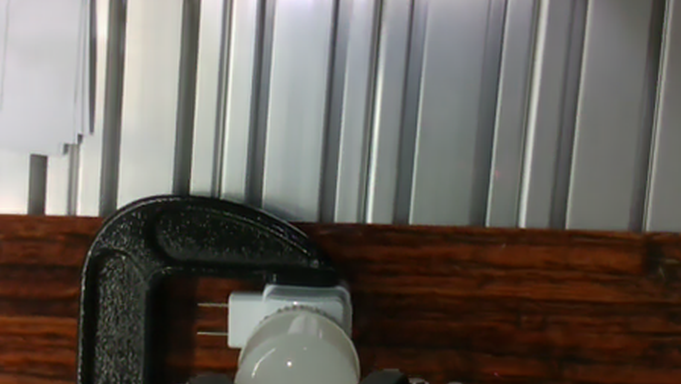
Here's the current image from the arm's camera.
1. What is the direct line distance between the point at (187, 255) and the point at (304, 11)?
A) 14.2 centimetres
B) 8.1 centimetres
A
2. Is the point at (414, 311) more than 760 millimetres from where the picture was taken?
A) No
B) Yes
A
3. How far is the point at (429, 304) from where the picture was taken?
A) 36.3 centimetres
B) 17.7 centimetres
A
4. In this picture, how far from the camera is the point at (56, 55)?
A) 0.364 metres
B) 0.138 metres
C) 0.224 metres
A
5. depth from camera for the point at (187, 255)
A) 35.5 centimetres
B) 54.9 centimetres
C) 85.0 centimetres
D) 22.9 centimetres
A
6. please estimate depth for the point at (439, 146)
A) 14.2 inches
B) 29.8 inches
A
